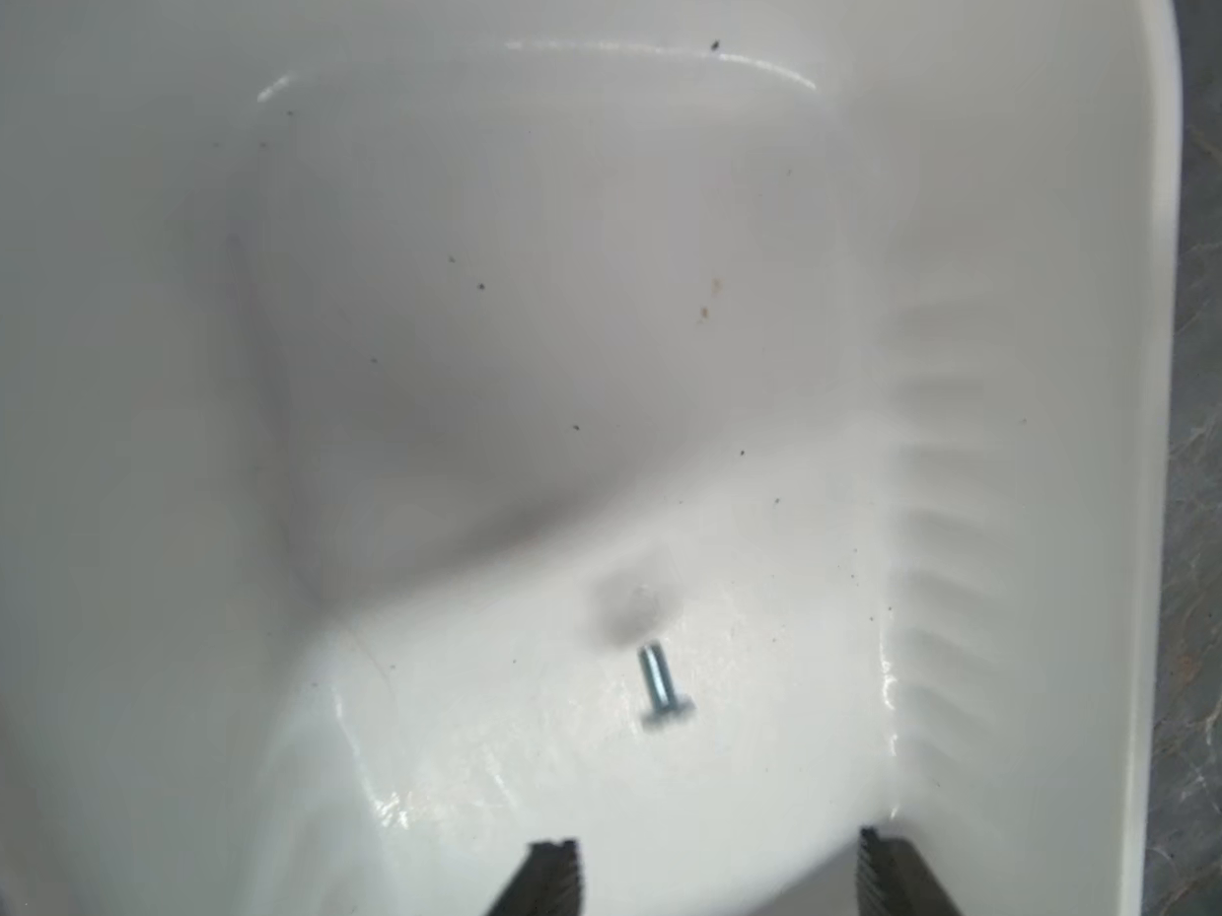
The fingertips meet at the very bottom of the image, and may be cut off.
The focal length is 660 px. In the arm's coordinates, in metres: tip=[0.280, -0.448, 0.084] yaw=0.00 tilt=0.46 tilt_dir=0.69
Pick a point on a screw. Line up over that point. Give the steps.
Screw: pixel (670, 706)
Going straight down, the gripper lands at: (611, 699)
Gap right in the image ≈ 0.014 m
Gap up in the image ≈ -0.004 m
Image right, in the arm's axes = (cos(yaw), sin(yaw)) = (cos(0.00), sin(0.00)) = (1.000, 0.000)
Image up, in the arm's axes = (-sin(yaw), cos(yaw)) = (0.000, 1.000)
Move = gap right · image right + gap up · image up = 0.014 · (1.000, 0.000) + (-0.004) · (0.000, 1.000) = (0.014, -0.004) m
Target = tip + move = (0.280, -0.448) + (0.014, -0.004) = (0.294, -0.452) m
Distance to move = √(0.014² + (-0.004)²) = 0.015 m
Lined up to begin with (within 0.02 m)? 0.015 < 0.02, so yes
